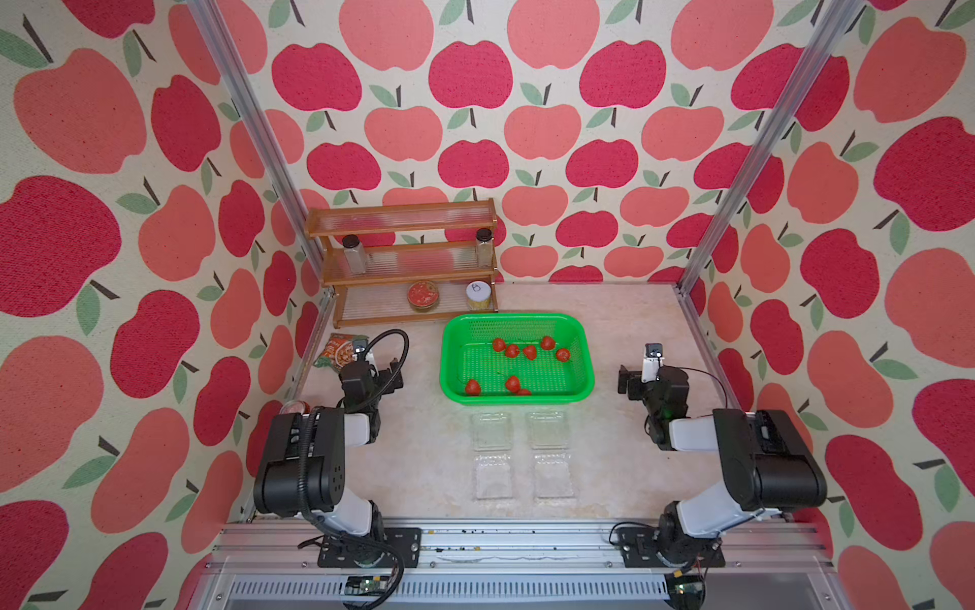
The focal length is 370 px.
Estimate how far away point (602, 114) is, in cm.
88.4
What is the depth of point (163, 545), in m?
0.65
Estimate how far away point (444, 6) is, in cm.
73.6
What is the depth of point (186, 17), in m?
0.69
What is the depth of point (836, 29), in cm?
71.1
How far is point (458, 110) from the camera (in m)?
0.88
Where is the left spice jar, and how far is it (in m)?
(352, 245), 0.984 m
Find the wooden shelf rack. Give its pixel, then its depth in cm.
(383, 264), 116.8 cm
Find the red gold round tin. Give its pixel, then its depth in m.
(423, 296), 1.138 m
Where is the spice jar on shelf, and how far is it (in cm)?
(484, 242), 100.2 cm
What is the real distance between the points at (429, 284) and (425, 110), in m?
0.48
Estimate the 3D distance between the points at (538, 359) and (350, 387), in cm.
51.6
